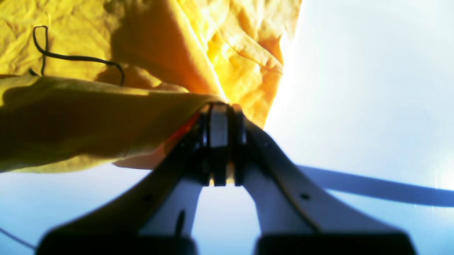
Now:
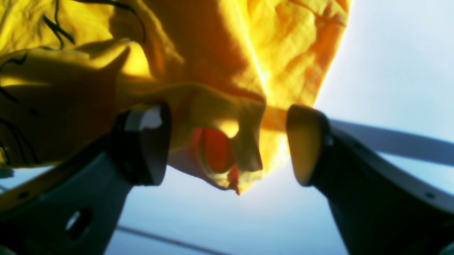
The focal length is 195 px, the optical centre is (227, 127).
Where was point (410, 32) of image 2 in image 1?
[346, 85]
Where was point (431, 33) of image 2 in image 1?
[364, 86]
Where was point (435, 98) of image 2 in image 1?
[372, 140]
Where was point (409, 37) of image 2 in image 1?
[346, 90]
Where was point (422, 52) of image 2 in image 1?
[358, 102]
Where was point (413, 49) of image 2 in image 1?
[350, 99]
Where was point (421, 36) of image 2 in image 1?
[355, 89]
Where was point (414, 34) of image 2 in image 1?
[350, 87]
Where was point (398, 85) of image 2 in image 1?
[341, 129]
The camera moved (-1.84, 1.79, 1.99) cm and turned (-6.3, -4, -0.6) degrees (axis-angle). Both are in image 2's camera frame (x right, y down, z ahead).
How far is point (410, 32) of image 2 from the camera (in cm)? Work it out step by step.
In image 1: (346, 85)
Lens distortion: small
Without the rotation = (346, 85) rotated by (6.3, 4, 0.6) degrees = (370, 61)
Parallax in x = 370 - 410 = -40 px
Pixels from centre = 370 - 227 = 143 px
Depth = (focal length · move right - pixels from centre · move ahead) / parallax = (195 · (-1.84) - 143 · 1.99) / (-40) = (-358.8 - 284.57) / (-40) = -643.37 / (-40) = 16.1 cm
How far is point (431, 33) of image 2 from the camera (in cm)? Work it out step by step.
In image 1: (364, 86)
Lens distortion: too large to triangulate
Depth by eye ≈ 15.2 cm
